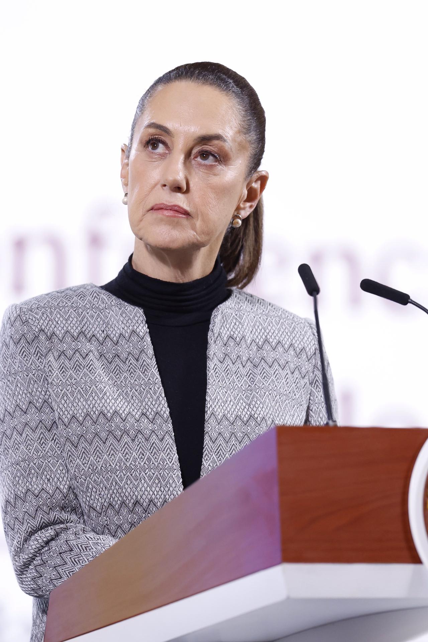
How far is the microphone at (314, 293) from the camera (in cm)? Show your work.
Opposite edges: (305, 263), (336, 425)
Physical span parallel to the image plane ≈ 18.8 cm
Apparent span = √((336 - 305)² + (425 - 263)²) = 165 px
Focal length ≈ 4810 px
Distance from the camera = focal length × physical span / apparent span = 4810 × 18.8 / 165 = 548.0 cm
